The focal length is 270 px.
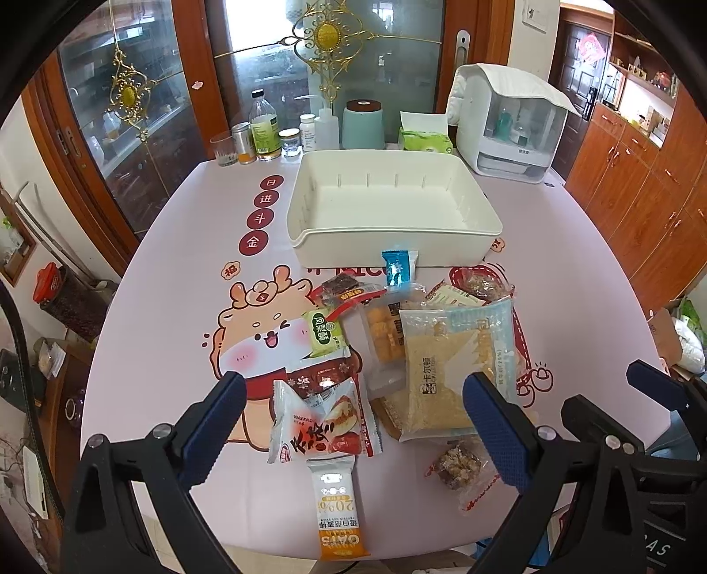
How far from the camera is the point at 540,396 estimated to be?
0.289 metres

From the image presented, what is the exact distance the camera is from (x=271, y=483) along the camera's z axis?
0.245 m

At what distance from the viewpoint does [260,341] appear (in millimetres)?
346

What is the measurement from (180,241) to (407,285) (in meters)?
0.449

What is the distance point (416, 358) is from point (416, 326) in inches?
1.42

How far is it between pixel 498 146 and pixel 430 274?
39.4cm

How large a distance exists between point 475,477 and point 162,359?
448 mm

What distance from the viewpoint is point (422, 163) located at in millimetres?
487

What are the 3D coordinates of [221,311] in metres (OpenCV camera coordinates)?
(-0.194, 0.019, 0.372)

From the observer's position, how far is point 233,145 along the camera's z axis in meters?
0.589

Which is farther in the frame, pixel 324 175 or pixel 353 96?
pixel 353 96

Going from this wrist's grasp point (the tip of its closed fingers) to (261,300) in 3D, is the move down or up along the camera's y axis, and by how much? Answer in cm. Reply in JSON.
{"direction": "up", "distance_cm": 3.3}

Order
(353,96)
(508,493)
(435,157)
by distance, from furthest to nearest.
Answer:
(353,96), (435,157), (508,493)

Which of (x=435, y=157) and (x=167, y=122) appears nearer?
(x=435, y=157)

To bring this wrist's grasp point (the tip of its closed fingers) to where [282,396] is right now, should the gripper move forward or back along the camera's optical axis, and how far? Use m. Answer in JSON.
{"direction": "forward", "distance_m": 0.131}

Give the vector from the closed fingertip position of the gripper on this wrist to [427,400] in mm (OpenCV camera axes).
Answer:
(76, 67, 123)

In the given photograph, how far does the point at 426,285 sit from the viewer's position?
1.291 feet

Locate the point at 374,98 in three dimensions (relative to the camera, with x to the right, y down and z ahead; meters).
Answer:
(0.060, -0.547, 0.593)

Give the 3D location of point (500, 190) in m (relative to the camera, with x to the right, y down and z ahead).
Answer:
(0.362, -0.264, 0.551)

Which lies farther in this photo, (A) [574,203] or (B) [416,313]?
(A) [574,203]

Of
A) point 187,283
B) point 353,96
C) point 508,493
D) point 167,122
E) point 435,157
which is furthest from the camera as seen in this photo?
point 167,122

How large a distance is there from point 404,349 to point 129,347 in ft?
1.413

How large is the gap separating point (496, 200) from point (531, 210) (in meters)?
0.094

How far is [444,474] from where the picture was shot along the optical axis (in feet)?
0.750

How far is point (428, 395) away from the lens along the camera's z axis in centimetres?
25.4

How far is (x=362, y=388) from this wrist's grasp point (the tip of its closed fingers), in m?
0.166

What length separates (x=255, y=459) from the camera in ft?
0.855
